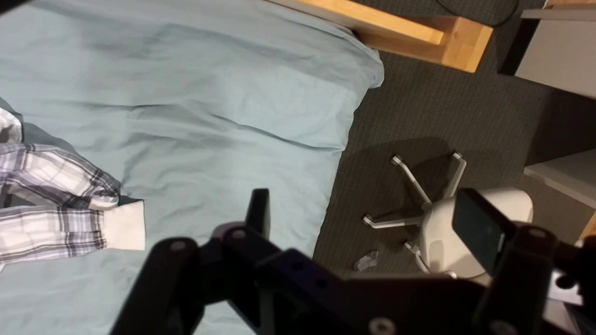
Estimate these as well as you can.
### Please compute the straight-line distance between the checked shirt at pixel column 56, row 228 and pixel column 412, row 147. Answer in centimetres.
153.6 cm

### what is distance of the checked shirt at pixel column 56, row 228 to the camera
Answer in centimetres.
54.9 cm

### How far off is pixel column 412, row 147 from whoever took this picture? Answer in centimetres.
173.2 cm

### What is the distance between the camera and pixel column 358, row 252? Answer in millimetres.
1895 mm

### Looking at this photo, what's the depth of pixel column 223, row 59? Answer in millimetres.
555 mm

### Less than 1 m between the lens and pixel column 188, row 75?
yes

